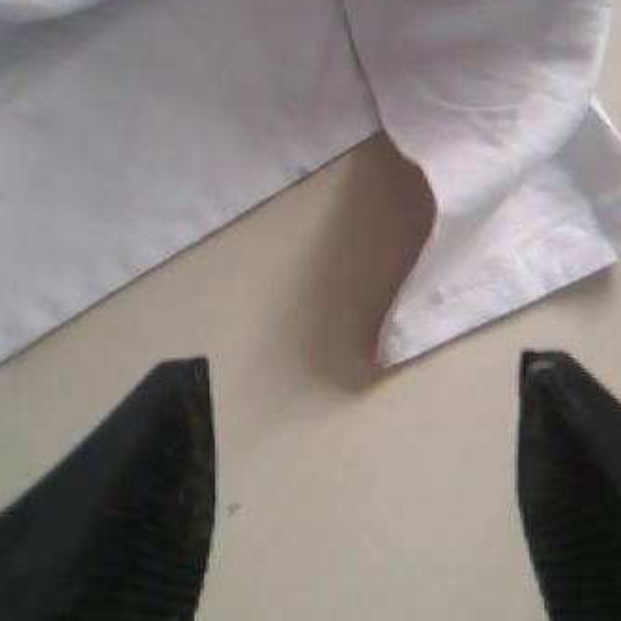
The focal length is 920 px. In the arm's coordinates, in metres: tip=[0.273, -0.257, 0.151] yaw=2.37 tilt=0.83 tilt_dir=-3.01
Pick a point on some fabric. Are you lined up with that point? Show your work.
Fabric: pixel (72, 12)
Going straight down, the gripper lands at: (15, 422)
Offset right in the picture: about 0.005 m
Offset up in the picture: about 0.122 m
Picture right, in the arm's axes = (cos(yaw), sin(yaw)) = (cos(2.37), sin(2.37)) = (-0.717, 0.697)
Picture up, in the arm's axes = (-sin(yaw), cos(yaw)) = (-0.697, -0.717)
Move = offset right * picture right + offset up * picture up = 0.005 * (-0.717, 0.697) + 0.122 * (-0.697, -0.717) = (-0.089, -0.084) m
Target = tip + move = (0.273, -0.257) + (-0.089, -0.084) = (0.184, -0.341) m
Distance to move = sqrt((-0.089)^2 + (-0.084)^2) = 0.122 m
Lined up (within 0.02 m)? 0.122 >= 0.02, so no
